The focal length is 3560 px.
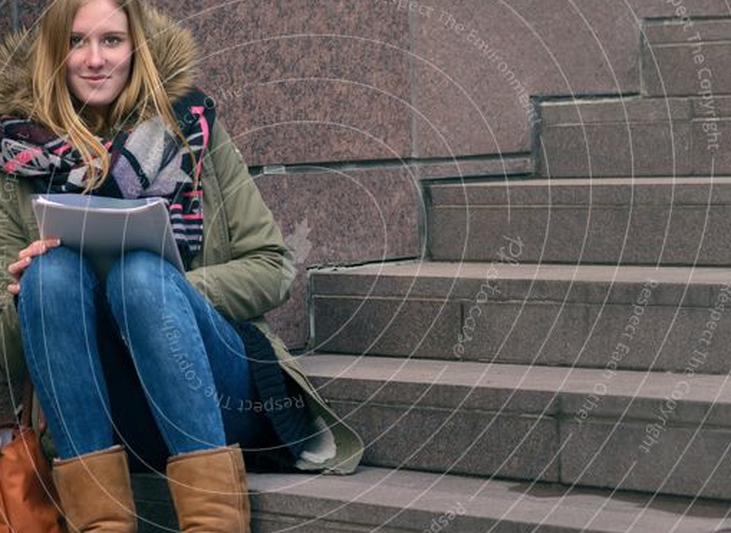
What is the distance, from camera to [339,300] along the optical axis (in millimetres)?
9703

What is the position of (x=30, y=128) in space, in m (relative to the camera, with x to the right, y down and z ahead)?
(-0.78, -0.32, 8.27)

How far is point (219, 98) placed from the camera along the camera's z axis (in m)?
9.45

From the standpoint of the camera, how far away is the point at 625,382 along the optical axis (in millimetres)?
7941

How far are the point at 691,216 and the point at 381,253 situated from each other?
4.85ft

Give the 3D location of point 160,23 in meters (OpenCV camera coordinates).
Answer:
(-0.49, -0.57, 8.43)

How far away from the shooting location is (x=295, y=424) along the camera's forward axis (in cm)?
830

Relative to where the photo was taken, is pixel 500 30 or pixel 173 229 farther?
pixel 500 30

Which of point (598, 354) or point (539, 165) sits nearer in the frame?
point (598, 354)

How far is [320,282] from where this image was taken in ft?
32.3

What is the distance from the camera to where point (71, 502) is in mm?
7805

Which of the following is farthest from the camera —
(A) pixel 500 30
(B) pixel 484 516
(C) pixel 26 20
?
(A) pixel 500 30

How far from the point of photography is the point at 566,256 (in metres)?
9.42

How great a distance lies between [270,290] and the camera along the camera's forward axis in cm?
839

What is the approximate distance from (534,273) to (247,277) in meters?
1.06

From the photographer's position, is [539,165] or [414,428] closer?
[414,428]

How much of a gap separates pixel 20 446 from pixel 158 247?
2.37ft

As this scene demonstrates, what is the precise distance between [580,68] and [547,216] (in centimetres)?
143

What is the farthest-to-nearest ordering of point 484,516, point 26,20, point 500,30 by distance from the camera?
point 500,30 → point 26,20 → point 484,516

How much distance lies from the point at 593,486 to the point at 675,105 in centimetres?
257

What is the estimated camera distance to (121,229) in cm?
757

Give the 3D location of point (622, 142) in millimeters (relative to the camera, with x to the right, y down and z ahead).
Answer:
(725, -348, 10075)

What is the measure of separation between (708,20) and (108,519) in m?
3.85
